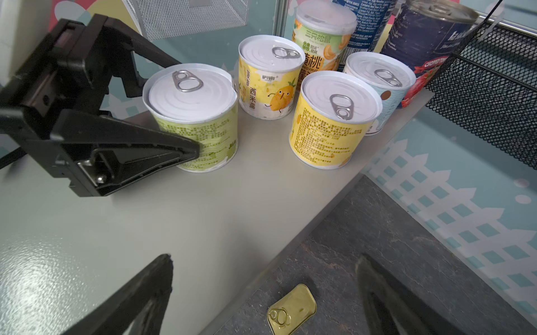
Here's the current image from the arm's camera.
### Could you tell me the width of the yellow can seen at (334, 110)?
about 2.6 inches

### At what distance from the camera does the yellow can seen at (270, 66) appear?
about 7.7 inches

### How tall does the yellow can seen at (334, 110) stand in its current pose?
about 2.5 inches

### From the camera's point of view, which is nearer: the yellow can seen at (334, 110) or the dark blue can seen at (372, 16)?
the yellow can

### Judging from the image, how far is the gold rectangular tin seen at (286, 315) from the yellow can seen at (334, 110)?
about 15.3 inches

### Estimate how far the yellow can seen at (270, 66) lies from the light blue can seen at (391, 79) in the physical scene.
about 5.2 inches

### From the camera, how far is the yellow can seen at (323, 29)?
about 8.3 inches

